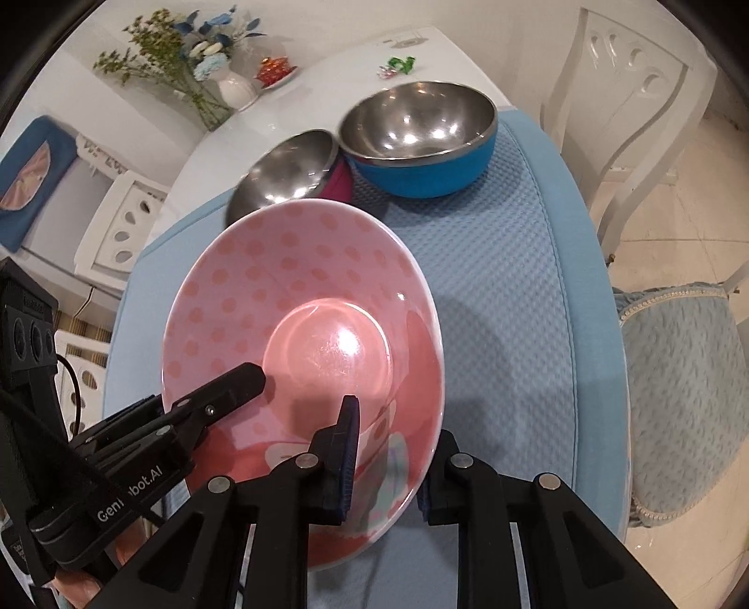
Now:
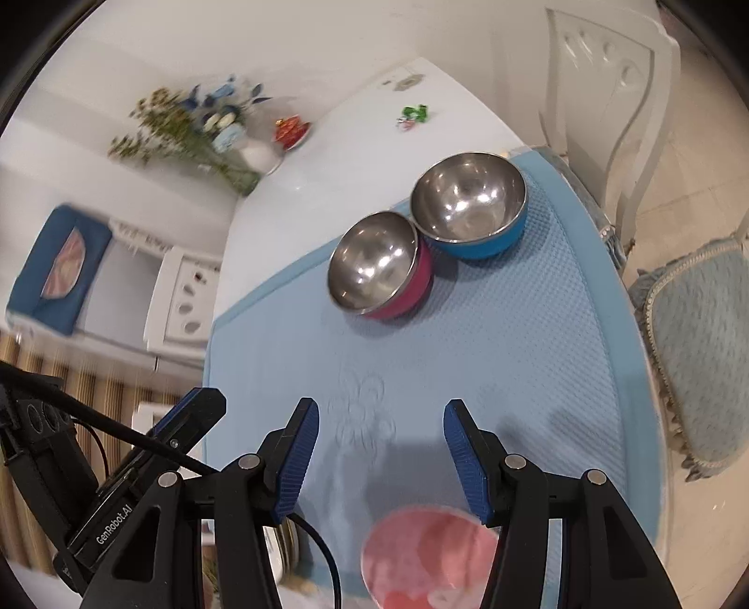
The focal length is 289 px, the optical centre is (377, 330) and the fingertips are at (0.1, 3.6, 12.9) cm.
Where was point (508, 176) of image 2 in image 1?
[475, 109]
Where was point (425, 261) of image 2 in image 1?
[341, 185]
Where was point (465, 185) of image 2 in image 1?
[420, 115]
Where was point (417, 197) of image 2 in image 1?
[355, 118]
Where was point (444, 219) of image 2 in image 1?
[383, 147]
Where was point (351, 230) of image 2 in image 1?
[271, 151]
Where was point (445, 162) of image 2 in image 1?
[401, 87]
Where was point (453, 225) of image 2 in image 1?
[392, 153]
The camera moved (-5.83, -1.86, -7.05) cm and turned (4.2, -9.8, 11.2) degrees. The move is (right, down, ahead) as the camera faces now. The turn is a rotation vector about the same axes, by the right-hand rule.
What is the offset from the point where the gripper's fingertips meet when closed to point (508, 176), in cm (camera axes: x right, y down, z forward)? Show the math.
Same point in image 1: (475, 109)
Lens distortion: too large to triangulate
Depth by eye: about 22.9 cm
Right of the camera: about 12.7 cm
Down from the camera: about -14.9 cm
From the fingertips = (right, down, depth) - fingertips = (12.7, -14.9, 22.9) - (0.1, 3.6, 12.9) = (12.6, -18.5, 10.0) cm
Is that point where the fingertips would close? no
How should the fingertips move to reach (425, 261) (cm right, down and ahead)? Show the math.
Same point in image 1: (341, 185)
Lens distortion: too large to triangulate
Depth by eye: about 26.5 cm
Right of the camera: about 4.6 cm
Down from the camera: about -6.5 cm
From the fingertips = (right, down, depth) - fingertips = (4.6, -6.5, 26.5) - (0.1, 3.6, 12.9) = (4.5, -10.1, 13.6) cm
Is that point where the fingertips would close? no
